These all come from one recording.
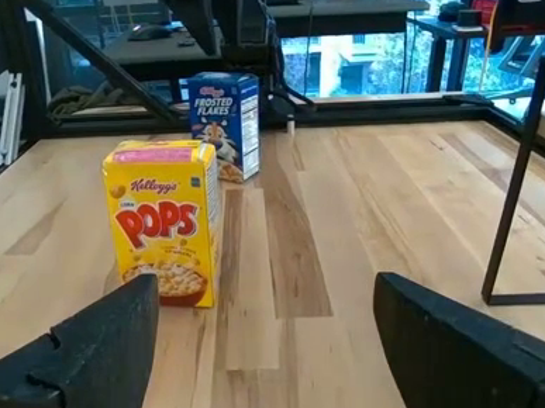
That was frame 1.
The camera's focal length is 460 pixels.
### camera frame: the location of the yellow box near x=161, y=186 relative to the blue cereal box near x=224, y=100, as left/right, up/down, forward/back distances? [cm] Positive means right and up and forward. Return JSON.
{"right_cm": -4.2, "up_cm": -11.1, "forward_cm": -21.0}

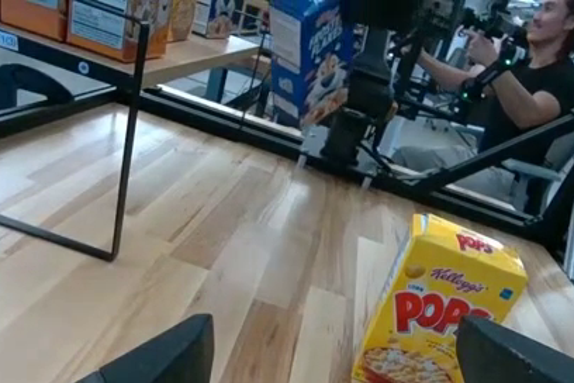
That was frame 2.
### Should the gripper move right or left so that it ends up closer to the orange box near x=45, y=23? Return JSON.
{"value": "left"}

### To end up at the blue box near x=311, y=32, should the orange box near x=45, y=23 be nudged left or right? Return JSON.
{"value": "right"}

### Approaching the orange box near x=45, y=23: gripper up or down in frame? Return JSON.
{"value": "up"}

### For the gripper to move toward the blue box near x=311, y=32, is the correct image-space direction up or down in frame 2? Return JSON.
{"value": "up"}

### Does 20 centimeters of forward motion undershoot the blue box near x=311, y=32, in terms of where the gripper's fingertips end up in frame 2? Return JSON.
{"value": true}

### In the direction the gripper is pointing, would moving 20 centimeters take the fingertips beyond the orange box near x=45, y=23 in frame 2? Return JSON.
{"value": false}

